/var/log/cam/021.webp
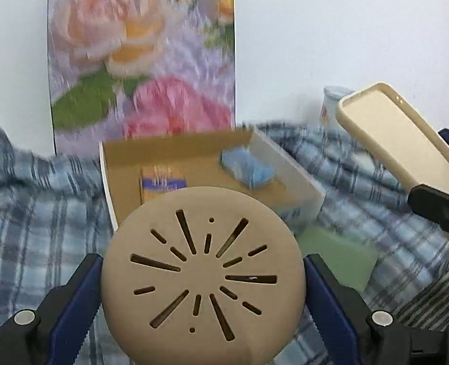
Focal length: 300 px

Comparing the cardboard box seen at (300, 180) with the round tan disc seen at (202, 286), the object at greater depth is the cardboard box.
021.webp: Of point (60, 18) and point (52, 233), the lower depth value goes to point (52, 233).
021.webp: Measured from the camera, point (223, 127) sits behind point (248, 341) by 40.3 centimeters.
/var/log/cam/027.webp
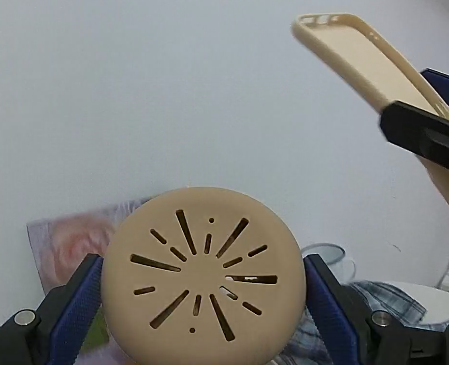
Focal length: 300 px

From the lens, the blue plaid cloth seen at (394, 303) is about 49.2 centimeters away.
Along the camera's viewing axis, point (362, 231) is 84.8 centimeters out.
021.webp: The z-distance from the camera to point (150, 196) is 32.9 centimeters.
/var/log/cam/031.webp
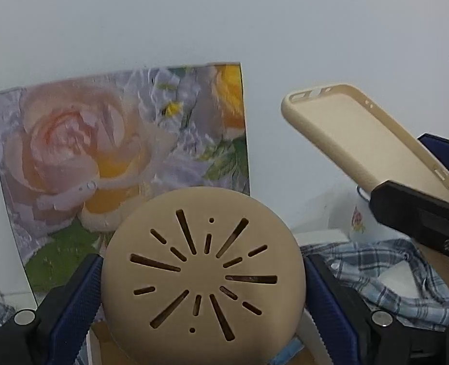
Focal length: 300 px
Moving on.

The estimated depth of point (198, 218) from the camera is 11.5 centimeters.
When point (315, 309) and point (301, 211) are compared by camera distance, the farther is point (301, 211).
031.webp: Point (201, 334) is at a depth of 8.9 centimeters.
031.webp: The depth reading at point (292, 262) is 10.5 centimeters.
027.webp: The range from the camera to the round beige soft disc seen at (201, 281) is 10.1 centimeters.
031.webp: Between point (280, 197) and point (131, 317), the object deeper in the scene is point (280, 197).
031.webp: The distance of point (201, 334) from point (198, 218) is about 4.5 centimeters.
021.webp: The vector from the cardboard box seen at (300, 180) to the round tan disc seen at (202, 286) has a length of 30.0 centimeters.
